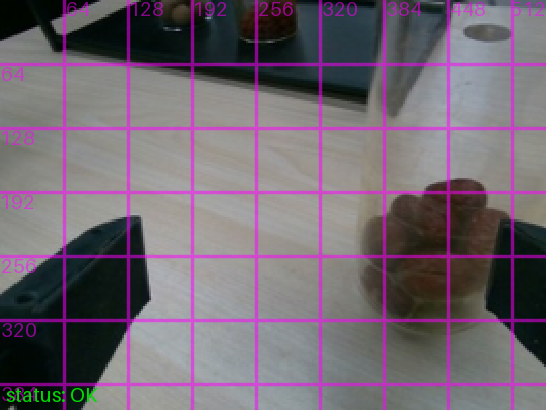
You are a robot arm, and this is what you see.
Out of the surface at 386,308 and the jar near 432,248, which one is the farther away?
the surface at 386,308

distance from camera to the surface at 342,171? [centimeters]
approximately 23.6 centimetres

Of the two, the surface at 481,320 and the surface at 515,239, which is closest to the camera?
the surface at 515,239

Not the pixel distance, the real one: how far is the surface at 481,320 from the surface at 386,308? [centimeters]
approximately 4.2 centimetres

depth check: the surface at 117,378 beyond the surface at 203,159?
no

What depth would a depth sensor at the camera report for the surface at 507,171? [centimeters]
approximately 9.6 centimetres

